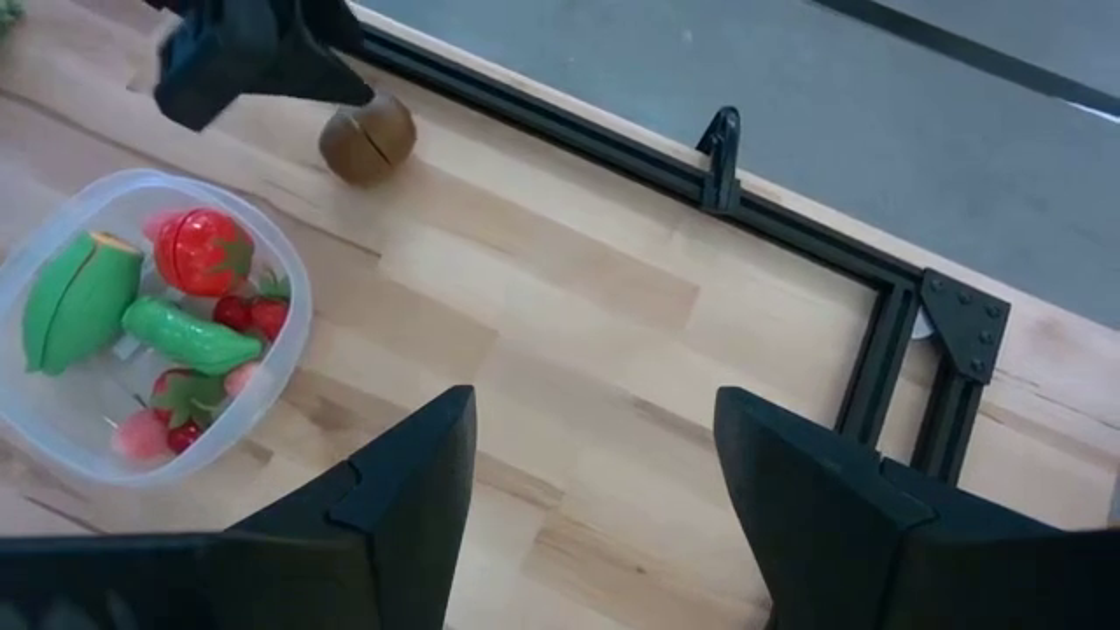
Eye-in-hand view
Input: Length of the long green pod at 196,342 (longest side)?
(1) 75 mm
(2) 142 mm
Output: 1
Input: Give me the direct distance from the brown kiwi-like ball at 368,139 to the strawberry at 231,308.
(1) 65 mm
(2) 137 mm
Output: 2
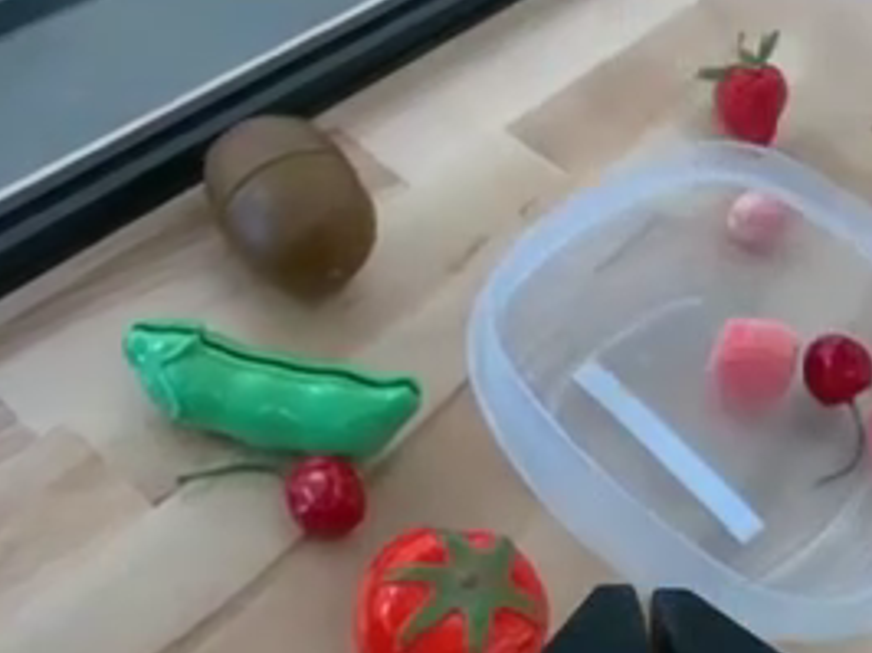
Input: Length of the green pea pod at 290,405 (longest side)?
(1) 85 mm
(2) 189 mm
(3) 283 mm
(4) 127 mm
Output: 1
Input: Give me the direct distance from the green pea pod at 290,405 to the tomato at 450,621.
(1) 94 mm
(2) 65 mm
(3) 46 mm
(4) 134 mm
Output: 1
